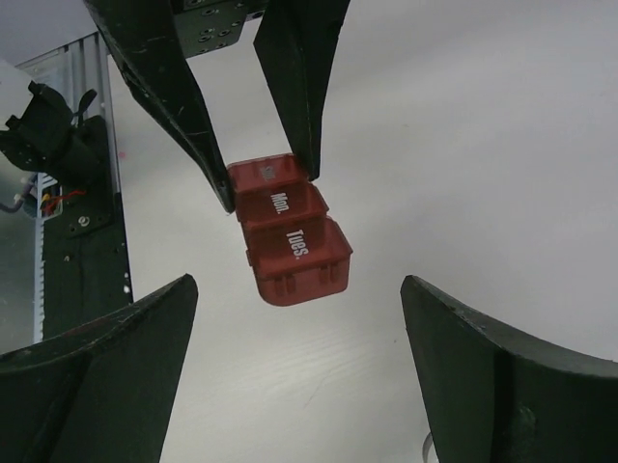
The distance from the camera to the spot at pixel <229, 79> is 559 mm.
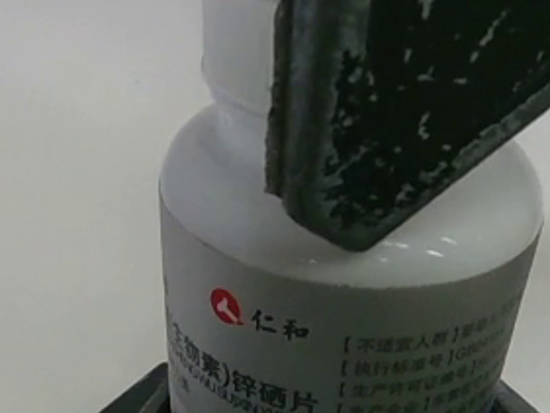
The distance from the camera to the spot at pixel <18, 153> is 470 mm.
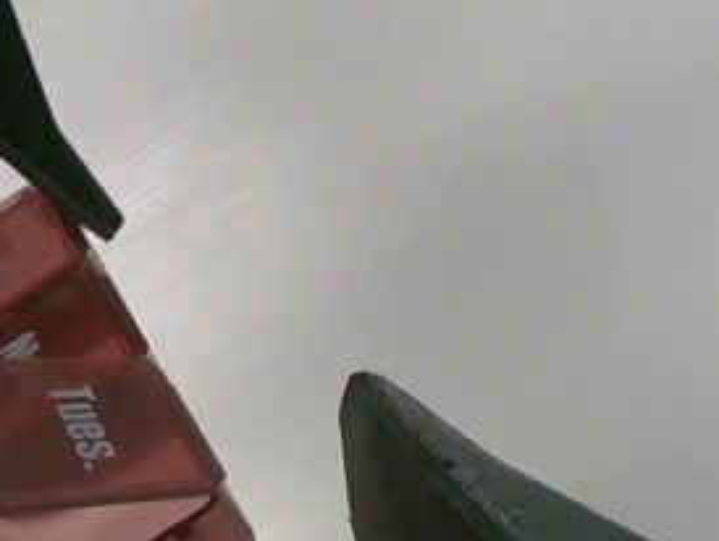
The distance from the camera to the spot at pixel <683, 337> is 360 mm.
